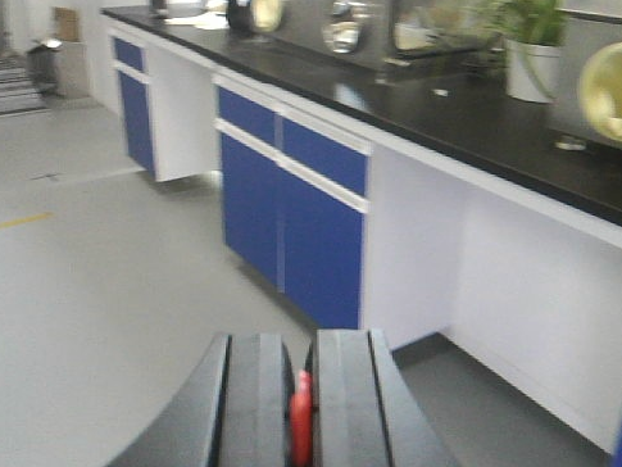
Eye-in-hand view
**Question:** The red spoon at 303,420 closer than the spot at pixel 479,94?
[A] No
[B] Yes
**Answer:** [B] Yes

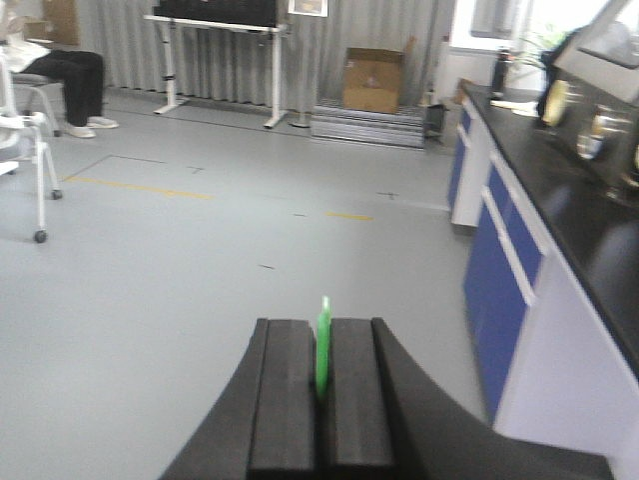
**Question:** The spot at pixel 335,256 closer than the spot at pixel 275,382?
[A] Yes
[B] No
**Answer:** [B] No

